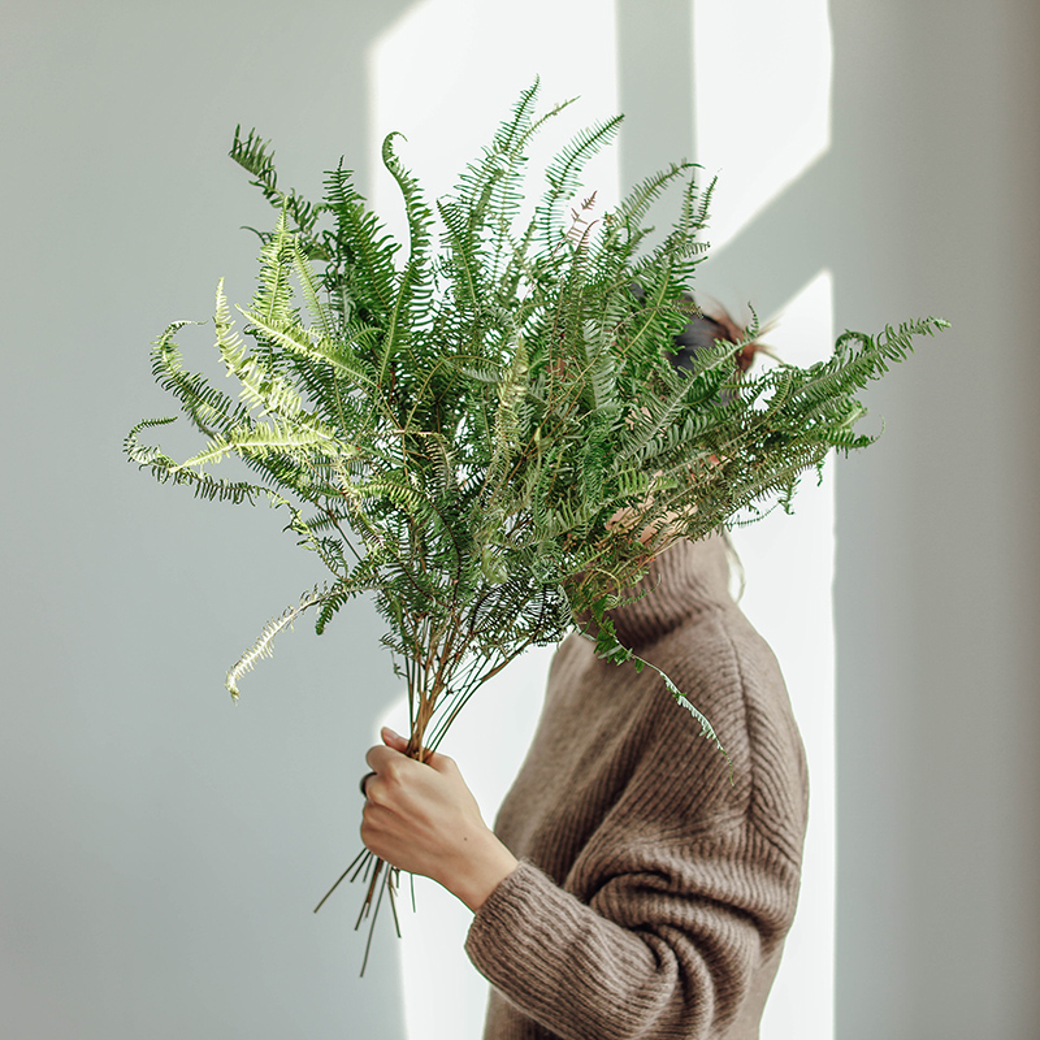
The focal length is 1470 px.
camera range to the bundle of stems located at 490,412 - 965 mm
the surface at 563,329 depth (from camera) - 945 mm
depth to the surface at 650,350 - 976 mm
